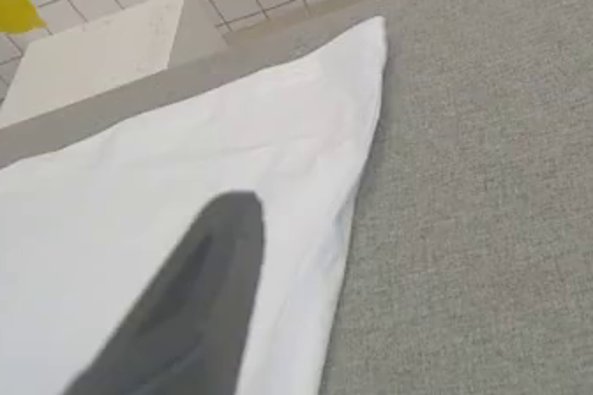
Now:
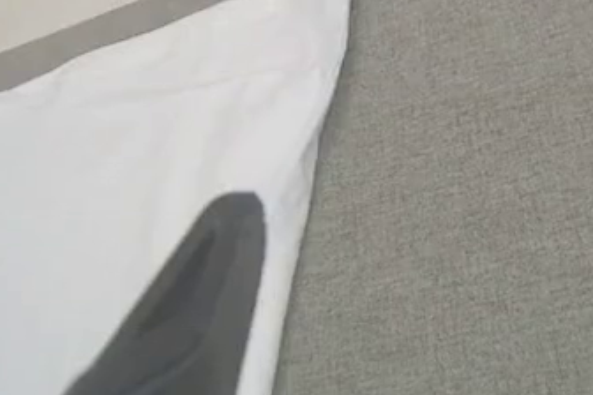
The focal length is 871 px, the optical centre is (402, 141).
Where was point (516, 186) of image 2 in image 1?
[540, 248]
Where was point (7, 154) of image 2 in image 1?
[59, 211]
